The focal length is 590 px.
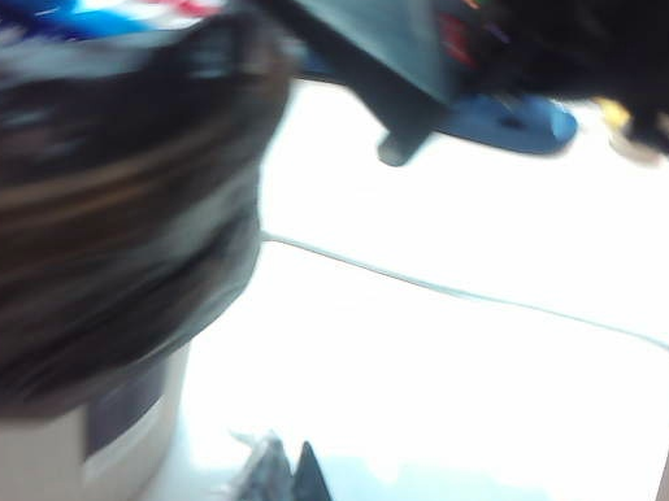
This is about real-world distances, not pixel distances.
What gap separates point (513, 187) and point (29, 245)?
602mm

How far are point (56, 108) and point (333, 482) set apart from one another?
1.014 feet

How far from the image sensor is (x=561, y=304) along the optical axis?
545 millimetres

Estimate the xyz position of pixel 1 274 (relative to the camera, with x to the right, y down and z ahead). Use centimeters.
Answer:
(-8.1, 0.6, 14.7)

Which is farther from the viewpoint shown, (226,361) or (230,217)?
(226,361)

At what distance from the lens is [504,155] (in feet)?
2.374

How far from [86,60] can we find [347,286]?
14.82 inches

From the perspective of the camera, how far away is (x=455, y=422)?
431 mm

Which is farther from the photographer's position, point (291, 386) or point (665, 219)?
point (665, 219)

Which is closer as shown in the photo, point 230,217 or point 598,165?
point 230,217

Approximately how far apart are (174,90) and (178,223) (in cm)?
3.7

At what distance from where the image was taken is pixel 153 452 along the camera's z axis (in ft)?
1.104

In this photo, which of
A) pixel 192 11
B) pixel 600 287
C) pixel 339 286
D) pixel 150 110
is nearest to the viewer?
pixel 150 110

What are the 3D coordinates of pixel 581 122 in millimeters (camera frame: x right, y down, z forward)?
(343, -178, 810)

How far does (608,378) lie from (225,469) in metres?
0.318

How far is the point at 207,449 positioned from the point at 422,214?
323 mm

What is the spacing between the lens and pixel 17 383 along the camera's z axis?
0.174 m

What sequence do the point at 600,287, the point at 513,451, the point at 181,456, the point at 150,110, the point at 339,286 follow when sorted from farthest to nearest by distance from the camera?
the point at 600,287, the point at 339,286, the point at 513,451, the point at 181,456, the point at 150,110

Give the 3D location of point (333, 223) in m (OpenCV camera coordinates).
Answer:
(-0.001, -0.026, 0.562)

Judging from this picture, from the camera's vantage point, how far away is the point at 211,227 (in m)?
0.191

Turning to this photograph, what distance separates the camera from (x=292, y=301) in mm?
483

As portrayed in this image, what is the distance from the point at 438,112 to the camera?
16.2 centimetres

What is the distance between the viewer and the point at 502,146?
2.381ft
